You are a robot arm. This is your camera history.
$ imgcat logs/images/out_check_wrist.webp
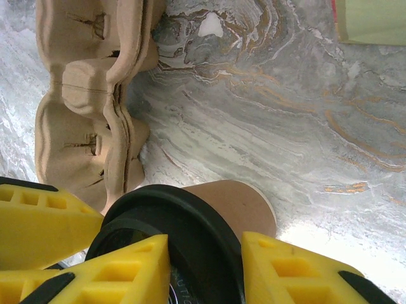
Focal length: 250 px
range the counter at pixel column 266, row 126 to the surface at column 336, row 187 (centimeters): 6.0
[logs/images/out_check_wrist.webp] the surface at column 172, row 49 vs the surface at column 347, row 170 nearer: surface at column 347, row 170
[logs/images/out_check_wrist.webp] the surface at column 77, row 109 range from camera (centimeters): 19.0
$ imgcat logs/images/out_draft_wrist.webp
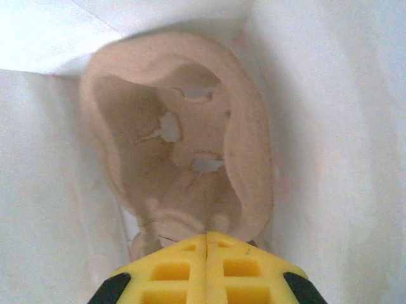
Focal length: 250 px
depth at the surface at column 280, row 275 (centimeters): 6.2
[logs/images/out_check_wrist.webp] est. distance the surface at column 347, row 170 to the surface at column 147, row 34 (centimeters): 15.5
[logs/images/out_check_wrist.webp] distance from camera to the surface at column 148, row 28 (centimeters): 16.3
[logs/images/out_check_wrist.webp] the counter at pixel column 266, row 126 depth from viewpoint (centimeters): 17.5
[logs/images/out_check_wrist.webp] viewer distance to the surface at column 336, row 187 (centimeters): 15.7
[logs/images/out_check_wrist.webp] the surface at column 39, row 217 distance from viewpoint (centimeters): 12.3
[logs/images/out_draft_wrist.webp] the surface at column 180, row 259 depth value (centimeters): 7.1
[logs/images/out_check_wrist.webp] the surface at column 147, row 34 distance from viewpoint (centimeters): 16.4
